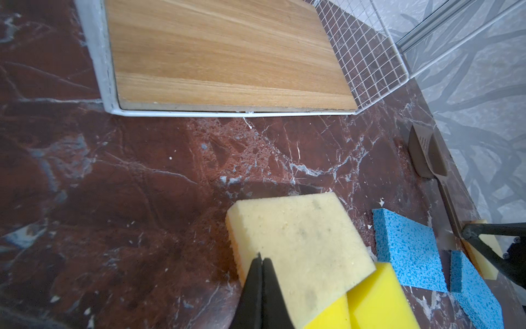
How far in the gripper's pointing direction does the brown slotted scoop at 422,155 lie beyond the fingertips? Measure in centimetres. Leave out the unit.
24.0
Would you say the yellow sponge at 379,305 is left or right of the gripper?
right
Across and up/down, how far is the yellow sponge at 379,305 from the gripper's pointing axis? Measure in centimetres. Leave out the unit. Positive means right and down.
(10.0, 8.3)
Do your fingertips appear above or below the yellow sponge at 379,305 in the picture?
above
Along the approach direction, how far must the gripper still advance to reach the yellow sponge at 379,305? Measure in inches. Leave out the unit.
1.1
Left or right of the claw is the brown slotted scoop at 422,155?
right
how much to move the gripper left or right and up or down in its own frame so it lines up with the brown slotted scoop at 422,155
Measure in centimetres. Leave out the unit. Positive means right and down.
(29.6, 5.0)
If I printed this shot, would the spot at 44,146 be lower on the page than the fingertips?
no
